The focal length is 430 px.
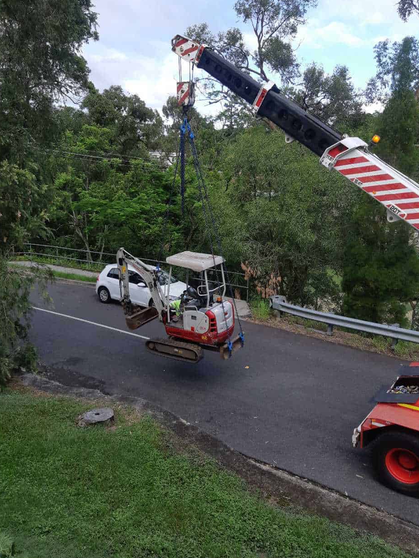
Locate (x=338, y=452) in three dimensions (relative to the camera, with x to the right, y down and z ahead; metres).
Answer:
(2.17, 2.92, 7.37)

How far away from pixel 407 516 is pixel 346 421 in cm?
241

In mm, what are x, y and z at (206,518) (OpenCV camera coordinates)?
(-38, 3010, 5512)

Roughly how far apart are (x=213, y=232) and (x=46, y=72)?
790 cm

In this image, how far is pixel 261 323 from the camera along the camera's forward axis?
1379cm

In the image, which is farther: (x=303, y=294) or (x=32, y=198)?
(x=303, y=294)

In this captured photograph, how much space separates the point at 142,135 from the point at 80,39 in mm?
16391

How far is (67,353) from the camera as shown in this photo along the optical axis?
38.0ft

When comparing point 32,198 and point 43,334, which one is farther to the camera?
point 43,334

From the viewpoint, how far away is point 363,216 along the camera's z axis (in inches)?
494

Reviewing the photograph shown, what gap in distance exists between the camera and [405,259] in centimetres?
1219

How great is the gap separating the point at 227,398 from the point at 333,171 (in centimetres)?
806

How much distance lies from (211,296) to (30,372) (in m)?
4.64

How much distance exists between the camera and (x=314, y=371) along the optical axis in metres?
10.5

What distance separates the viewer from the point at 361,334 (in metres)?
13.1

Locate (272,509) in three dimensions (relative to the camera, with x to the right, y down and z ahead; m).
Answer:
(0.83, 3.04, 5.79)

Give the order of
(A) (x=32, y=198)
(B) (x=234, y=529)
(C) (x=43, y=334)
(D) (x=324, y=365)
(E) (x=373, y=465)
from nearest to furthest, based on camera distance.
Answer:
(B) (x=234, y=529) → (E) (x=373, y=465) → (A) (x=32, y=198) → (D) (x=324, y=365) → (C) (x=43, y=334)

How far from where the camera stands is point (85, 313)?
14.7 m

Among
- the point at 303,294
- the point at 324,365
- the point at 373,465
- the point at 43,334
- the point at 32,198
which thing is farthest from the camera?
the point at 303,294

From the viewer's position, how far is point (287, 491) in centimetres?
632

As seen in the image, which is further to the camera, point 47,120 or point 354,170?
point 47,120

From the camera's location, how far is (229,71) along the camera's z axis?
862 centimetres

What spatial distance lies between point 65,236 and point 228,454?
64.3ft
